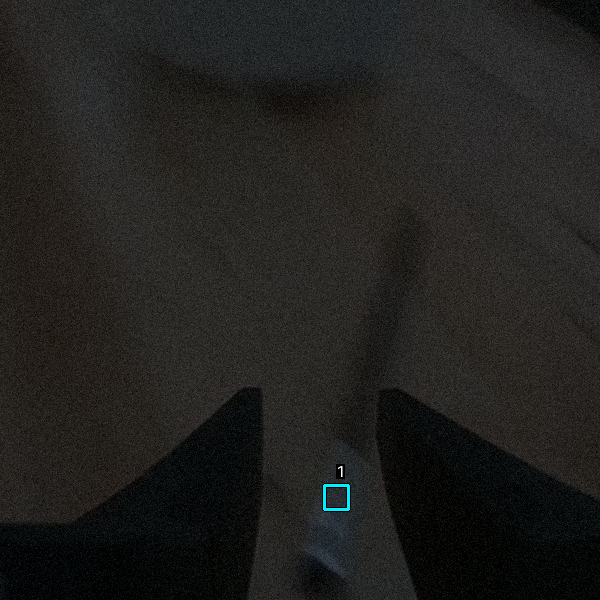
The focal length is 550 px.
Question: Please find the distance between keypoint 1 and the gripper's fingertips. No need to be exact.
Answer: Roughly 46 millimeters

